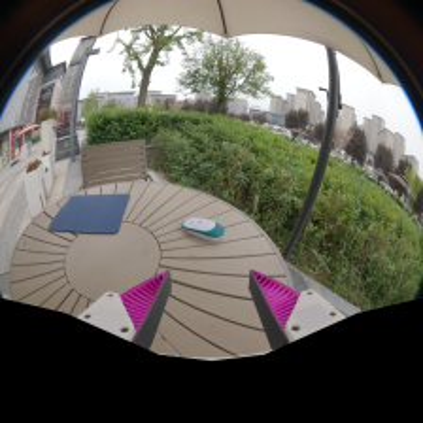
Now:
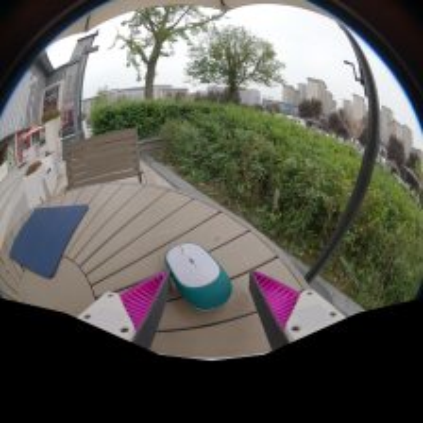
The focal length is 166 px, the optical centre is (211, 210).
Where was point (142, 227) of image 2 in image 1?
[174, 206]
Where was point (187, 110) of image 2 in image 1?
[178, 120]
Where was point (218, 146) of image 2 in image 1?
[206, 156]
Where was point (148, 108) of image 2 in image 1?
[142, 117]
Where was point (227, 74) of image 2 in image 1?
[217, 85]
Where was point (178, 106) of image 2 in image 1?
[169, 116]
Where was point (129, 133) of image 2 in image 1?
[138, 143]
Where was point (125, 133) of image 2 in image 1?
[135, 143]
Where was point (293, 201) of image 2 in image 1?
[270, 204]
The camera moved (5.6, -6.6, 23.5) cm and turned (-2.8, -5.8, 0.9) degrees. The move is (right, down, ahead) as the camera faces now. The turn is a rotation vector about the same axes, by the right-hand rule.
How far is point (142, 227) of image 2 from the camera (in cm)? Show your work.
Match in image 1: (174, 206)
Lens distortion: too large to triangulate
Estimated depth ≈ 26.8 cm
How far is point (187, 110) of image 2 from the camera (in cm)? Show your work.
Match in image 1: (178, 120)
Lens distortion: too large to triangulate
Estimated depth ≈ 305.5 cm
